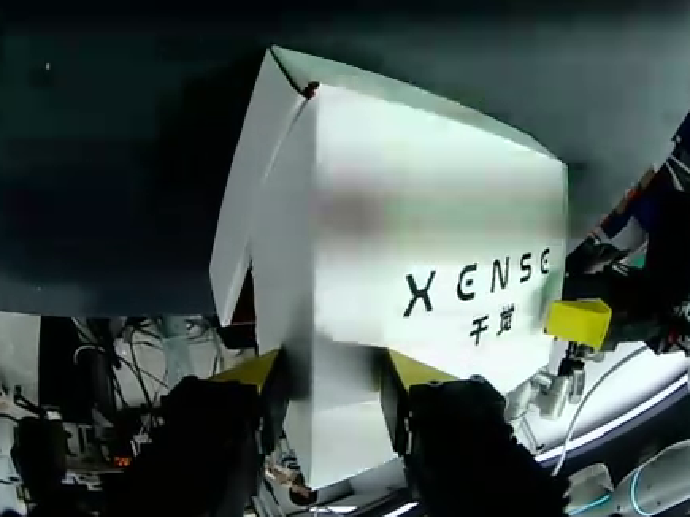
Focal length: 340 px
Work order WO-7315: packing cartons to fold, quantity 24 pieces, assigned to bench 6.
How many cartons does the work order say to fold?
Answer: The work order says to fold 24 pieces.
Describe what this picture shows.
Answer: A gripper with black and yellow fingers holds a white box printed with XENSE, with a dark surface, cables and other equipment in view behind it.
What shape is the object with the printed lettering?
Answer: It is a rectangular box shape with flat sides.
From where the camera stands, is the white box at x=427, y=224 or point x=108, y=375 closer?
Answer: The white box at x=427, y=224
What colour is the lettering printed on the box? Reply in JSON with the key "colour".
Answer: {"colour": "black"}
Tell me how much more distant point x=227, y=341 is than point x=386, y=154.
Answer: 34.2 in
